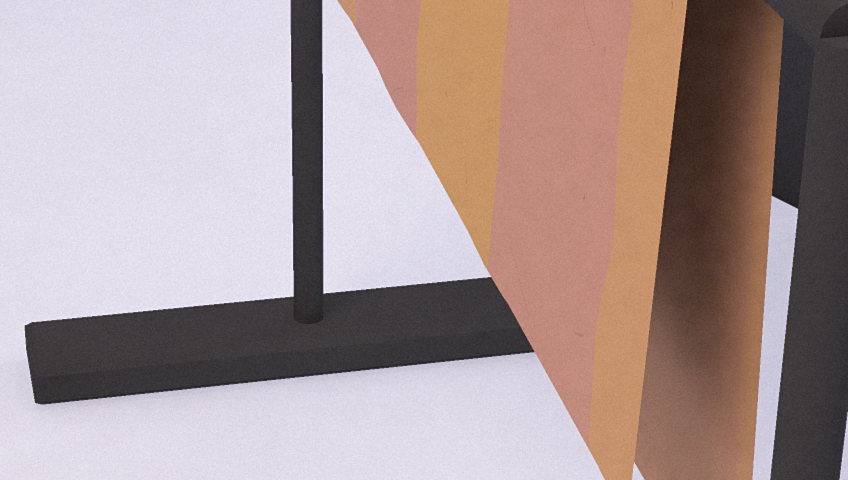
Q1. depth of the point at (368,70)
Options: 75.9 inches | 33.1 inches | 50.1 inches
A1. 33.1 inches

Q2. In three-dimensional space, how far apart are the point at (138,255) and the point at (705,120)?
Options: 15.7 inches | 7.9 inches
A2. 15.7 inches

Q3. How far away from the viewer does the point at (807,164) sit?
Options: 5.0 inches | 10.3 inches | 2.4 inches | 21.3 inches
A3. 10.3 inches

